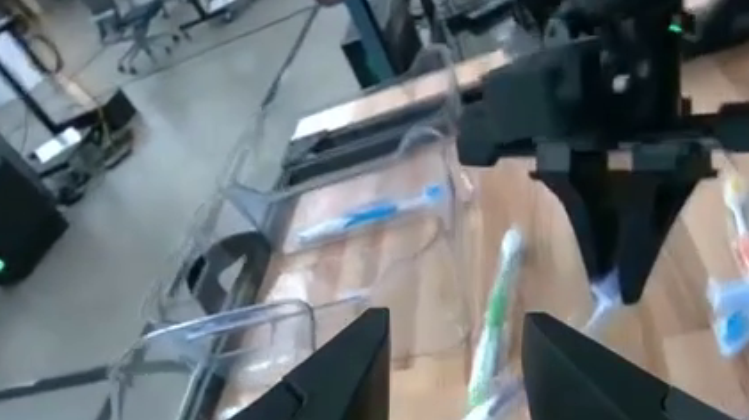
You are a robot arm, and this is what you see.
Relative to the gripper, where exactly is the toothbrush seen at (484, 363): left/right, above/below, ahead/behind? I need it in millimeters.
Right 44 millimeters; down 165 millimeters; forward 265 millimeters.

